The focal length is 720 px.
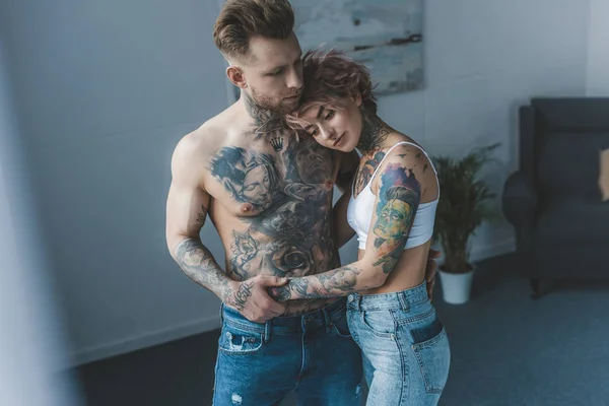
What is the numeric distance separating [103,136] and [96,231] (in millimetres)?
465

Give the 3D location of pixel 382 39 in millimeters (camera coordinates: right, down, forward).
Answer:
(418, -881, 3861)

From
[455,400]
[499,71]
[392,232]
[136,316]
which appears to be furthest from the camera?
[499,71]

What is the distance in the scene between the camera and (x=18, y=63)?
3.08m

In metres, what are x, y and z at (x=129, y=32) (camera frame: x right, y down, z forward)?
(-0.79, -0.77, 3.25)

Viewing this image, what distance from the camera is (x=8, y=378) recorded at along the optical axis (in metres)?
1.51

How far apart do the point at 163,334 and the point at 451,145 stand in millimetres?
1965

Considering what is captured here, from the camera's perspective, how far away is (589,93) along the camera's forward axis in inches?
181

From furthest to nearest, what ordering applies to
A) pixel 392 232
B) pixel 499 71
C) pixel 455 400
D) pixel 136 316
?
pixel 499 71, pixel 136 316, pixel 455 400, pixel 392 232

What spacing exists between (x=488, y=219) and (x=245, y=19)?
2691 millimetres

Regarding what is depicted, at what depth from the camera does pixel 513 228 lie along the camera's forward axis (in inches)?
182

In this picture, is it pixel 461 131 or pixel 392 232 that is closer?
pixel 392 232

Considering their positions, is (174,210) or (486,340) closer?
(174,210)

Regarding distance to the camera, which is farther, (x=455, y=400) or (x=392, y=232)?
(x=455, y=400)

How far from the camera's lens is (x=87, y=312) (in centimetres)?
353

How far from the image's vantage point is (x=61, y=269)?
342 centimetres

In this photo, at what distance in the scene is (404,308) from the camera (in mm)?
1688

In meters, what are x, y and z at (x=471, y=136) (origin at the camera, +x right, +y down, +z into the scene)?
(1.00, -0.40, 4.30)

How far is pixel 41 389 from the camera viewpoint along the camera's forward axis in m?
1.70

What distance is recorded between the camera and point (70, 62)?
3.17m

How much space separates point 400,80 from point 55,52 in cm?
182

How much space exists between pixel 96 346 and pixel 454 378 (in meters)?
1.75

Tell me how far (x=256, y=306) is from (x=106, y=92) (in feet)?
6.29
